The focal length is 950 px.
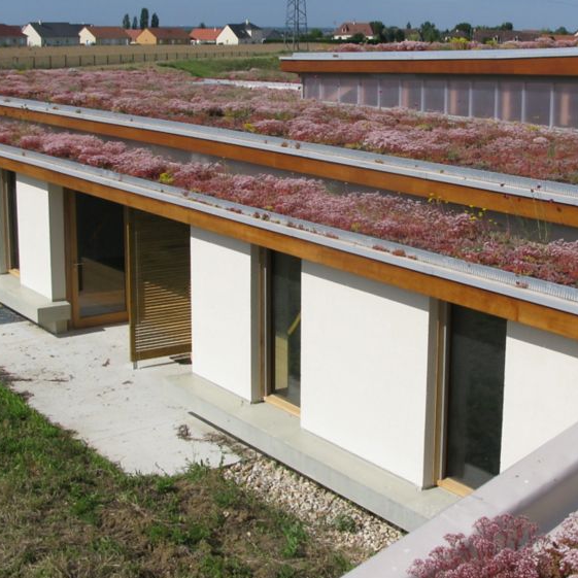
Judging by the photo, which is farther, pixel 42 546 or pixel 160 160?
pixel 160 160

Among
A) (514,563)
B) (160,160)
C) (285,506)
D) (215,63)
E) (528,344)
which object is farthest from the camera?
(215,63)

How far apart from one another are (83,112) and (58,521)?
10127 millimetres

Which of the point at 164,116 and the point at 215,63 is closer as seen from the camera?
the point at 164,116

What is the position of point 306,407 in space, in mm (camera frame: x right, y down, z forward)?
(188, 1280, 10318)

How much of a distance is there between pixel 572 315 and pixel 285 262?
4.26 metres

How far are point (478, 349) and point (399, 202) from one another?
2285 mm

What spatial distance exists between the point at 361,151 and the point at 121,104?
730 centimetres

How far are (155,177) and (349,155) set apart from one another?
3.11 metres

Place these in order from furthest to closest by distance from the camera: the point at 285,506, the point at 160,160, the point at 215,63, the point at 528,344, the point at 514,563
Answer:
the point at 215,63
the point at 160,160
the point at 285,506
the point at 528,344
the point at 514,563

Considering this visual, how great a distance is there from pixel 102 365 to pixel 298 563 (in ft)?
22.0

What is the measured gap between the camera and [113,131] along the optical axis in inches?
623

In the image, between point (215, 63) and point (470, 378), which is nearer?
point (470, 378)

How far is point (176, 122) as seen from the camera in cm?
1489

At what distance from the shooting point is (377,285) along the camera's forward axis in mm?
9102

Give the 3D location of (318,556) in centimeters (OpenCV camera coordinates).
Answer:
(27, 239, 856)

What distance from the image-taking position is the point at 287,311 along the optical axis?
10811 millimetres

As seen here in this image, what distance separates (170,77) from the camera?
27795 mm

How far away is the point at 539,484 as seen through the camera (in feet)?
17.1

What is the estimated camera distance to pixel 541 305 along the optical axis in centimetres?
729

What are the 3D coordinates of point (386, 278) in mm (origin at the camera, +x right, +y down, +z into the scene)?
(892, -95, 8695)

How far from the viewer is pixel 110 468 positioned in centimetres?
1054

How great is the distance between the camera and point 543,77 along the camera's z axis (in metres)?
14.1
